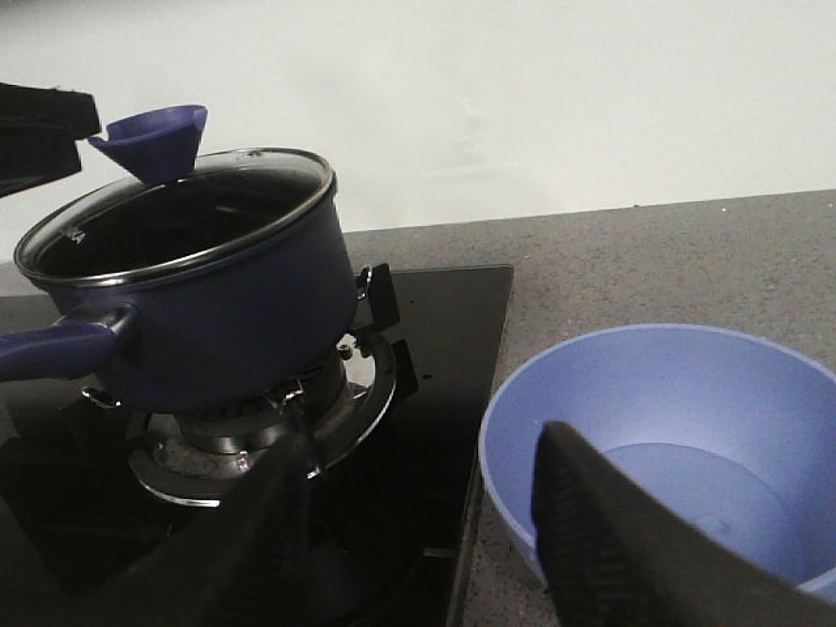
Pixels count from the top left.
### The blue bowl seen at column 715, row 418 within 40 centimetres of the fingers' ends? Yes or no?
Yes

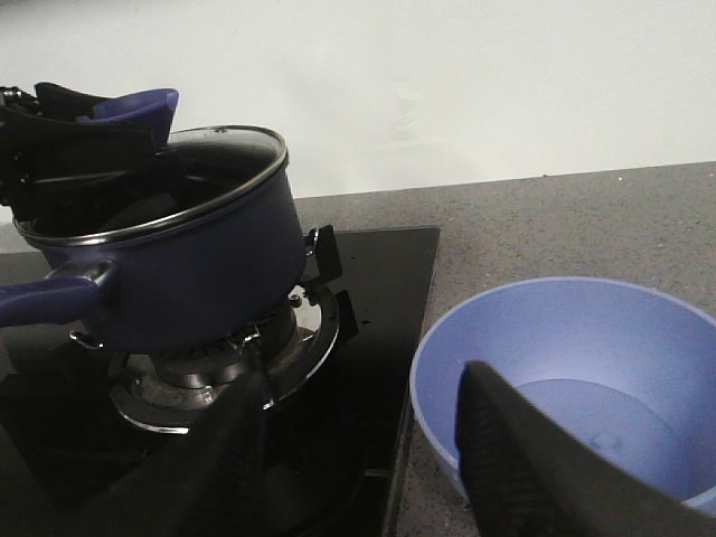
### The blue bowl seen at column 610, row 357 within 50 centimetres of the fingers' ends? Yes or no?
Yes

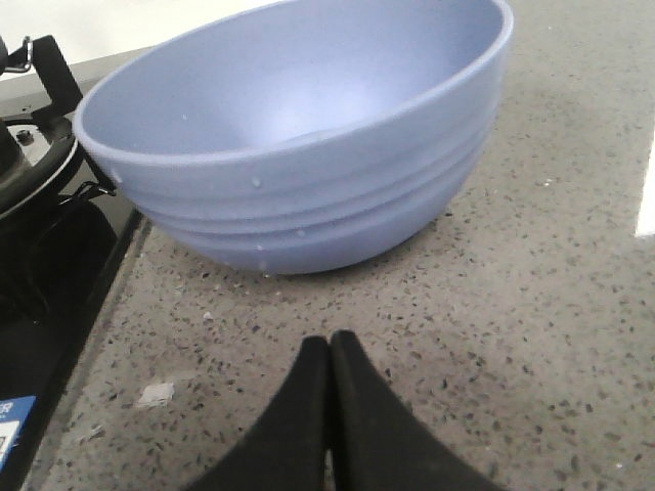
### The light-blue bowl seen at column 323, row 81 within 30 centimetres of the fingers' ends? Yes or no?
Yes

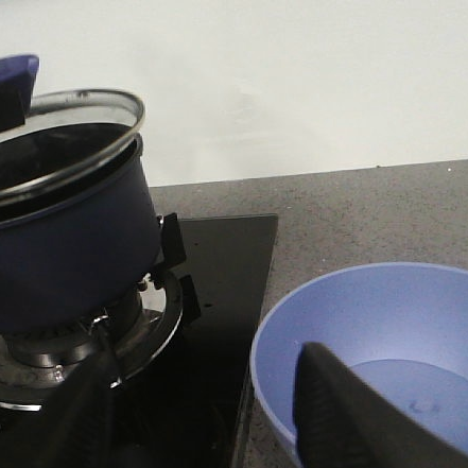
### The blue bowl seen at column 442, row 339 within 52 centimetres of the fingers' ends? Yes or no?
Yes

